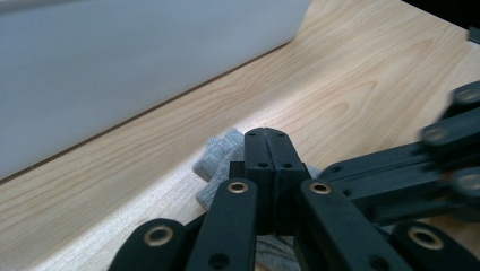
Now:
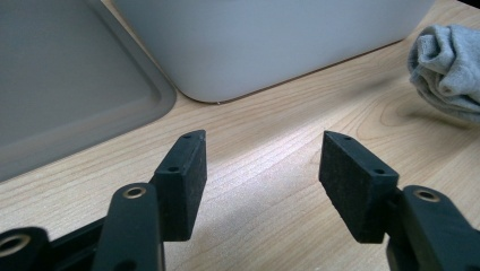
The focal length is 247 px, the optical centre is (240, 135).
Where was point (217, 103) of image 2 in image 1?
out of view
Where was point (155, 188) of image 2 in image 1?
on the gripper
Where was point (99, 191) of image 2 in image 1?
out of view
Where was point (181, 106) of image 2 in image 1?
out of view
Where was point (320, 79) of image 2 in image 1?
[147, 127]
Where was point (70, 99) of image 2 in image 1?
out of view
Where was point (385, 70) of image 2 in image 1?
[253, 95]
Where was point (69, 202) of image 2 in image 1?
out of view
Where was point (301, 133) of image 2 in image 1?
[69, 252]
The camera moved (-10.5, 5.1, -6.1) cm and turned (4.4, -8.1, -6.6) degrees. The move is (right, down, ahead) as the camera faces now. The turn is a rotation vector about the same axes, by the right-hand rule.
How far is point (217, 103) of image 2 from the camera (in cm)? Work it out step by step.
In image 1: out of view, so can't triangulate
Estimated depth ≈ 17.7 cm
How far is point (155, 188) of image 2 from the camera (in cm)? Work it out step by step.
In image 1: it moves with the camera, so can't triangulate
Estimated depth ≈ 6.8 cm
